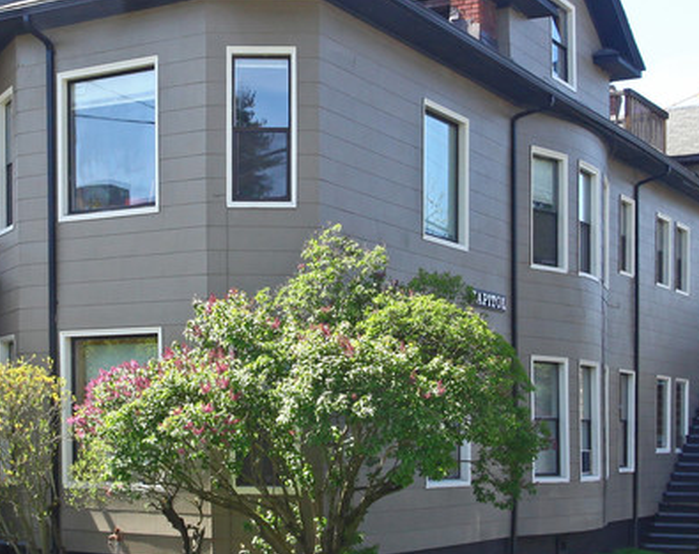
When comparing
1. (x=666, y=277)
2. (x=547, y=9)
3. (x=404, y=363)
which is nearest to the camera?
(x=404, y=363)

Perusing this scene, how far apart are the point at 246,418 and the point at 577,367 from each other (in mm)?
10068

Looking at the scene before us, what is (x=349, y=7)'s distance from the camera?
1658 cm

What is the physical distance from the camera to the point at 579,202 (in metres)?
22.8

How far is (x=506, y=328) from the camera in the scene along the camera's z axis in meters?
20.5

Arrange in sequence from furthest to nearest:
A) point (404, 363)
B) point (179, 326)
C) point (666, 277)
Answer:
point (666, 277)
point (179, 326)
point (404, 363)

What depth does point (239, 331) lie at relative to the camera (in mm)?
13791

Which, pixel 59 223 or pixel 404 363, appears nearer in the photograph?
pixel 404 363

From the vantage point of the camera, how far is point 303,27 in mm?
16032

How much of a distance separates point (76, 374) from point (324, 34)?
5047 mm

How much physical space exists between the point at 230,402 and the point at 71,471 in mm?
3669

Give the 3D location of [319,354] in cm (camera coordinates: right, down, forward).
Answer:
(-30, 75, 1340)

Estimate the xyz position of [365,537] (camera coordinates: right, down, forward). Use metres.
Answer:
(0.18, 3.09, 16.63)

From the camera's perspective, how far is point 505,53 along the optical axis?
67.8ft

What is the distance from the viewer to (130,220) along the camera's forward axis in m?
16.2

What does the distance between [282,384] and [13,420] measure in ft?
12.8

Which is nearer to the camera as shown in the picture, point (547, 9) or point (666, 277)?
point (547, 9)

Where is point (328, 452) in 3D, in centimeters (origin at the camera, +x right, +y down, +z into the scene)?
(-22, 178, 1419)

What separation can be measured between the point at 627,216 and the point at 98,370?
1261cm

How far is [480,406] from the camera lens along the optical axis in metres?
14.0

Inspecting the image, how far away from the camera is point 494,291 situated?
20.2 m

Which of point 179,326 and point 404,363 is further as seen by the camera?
point 179,326

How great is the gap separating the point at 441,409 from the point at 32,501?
529 centimetres
